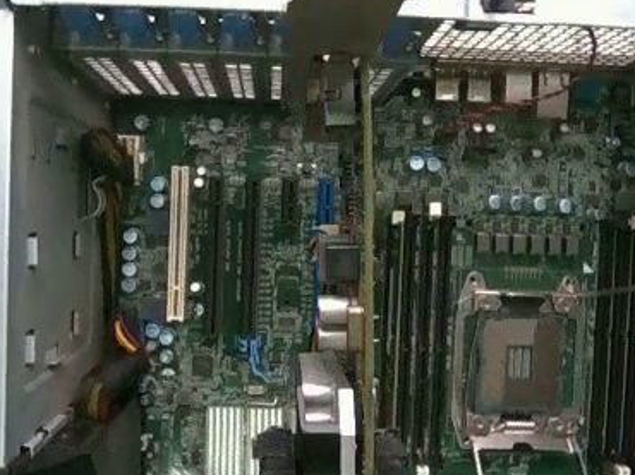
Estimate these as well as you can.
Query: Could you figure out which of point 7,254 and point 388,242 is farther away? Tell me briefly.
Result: Probably point 388,242.
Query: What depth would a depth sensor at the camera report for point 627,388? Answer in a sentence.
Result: It's roughly 40.0 cm from the lens.
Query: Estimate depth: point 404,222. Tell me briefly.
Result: Roughly 37.8 cm.
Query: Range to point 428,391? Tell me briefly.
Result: Roughly 39.1 cm from the viewpoint.
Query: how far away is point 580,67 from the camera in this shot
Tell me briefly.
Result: About 36.2 cm from the camera.
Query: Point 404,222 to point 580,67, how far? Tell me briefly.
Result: Close to 12.3 cm.
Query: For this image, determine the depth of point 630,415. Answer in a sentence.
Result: That's 39.9 cm.
